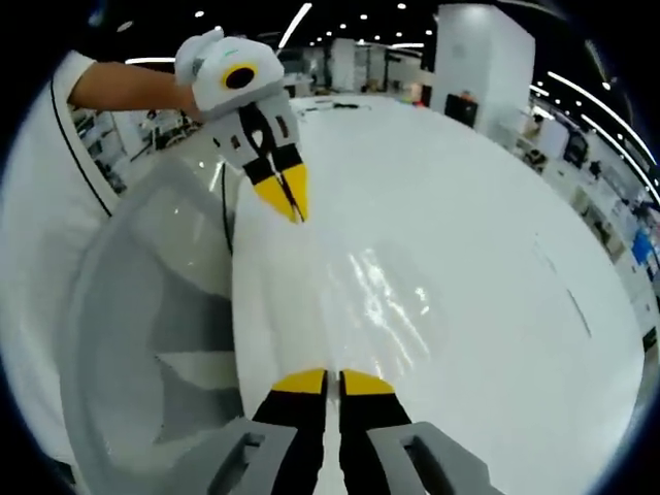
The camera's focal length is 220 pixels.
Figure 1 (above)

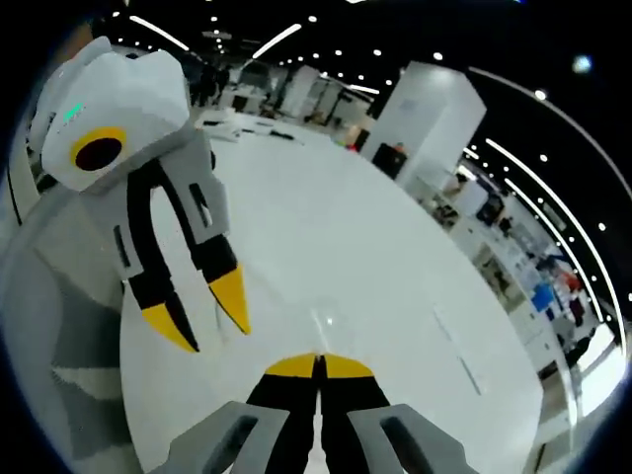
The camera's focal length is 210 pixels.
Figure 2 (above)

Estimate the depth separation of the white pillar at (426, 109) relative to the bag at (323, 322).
148.2 cm.
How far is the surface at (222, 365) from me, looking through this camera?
20.7 cm.
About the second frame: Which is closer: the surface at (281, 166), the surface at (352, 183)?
The surface at (281, 166).
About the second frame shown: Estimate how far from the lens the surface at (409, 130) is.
205.5 cm.
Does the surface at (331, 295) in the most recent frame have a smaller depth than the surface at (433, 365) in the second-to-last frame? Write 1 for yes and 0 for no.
0
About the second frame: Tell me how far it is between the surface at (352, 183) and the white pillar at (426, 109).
192.9 cm.
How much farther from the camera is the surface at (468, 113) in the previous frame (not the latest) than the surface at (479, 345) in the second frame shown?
112.9 cm.
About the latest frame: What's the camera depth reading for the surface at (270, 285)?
33.5 cm.
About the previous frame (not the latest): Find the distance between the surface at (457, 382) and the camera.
18.3 cm.
